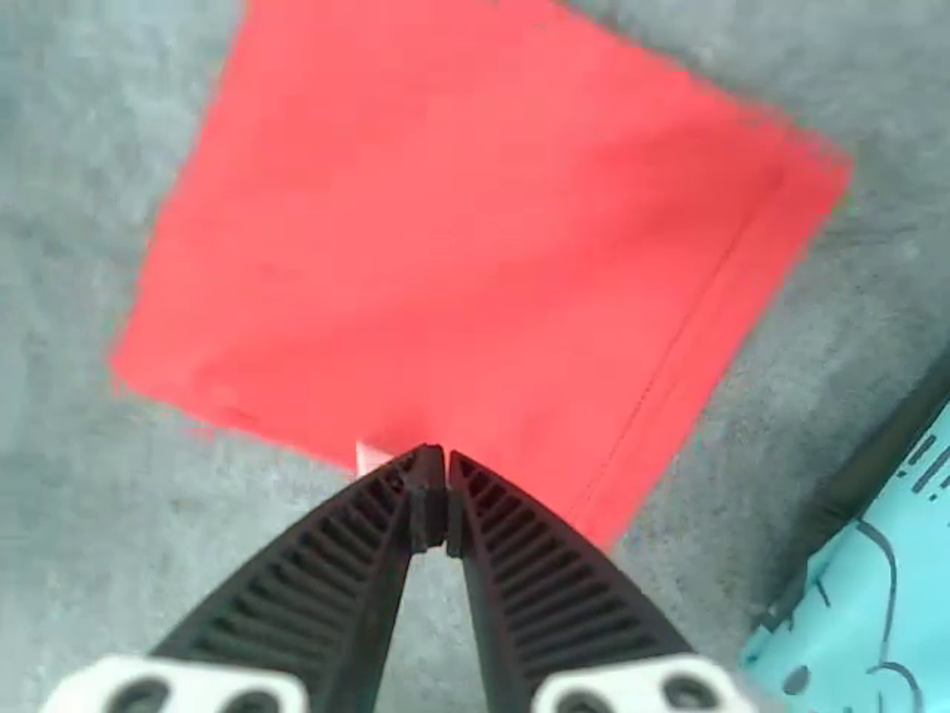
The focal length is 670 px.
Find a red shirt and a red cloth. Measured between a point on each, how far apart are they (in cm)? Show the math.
Red shirt: at (446, 236), depth ≈ 21.8 cm
Red cloth: at (594, 297), depth ≈ 22.4 cm
Gap in the image plane ≈ 5.3 cm
Depth gap = 22.4 - 21.8 = 0.6 cm
Total distance = √(gap in the image plane² + depth gap²) = √(5.3² + 0.6²) = 5.3 cm
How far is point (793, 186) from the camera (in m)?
0.213
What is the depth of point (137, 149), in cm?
21.0
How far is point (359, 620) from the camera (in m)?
0.087
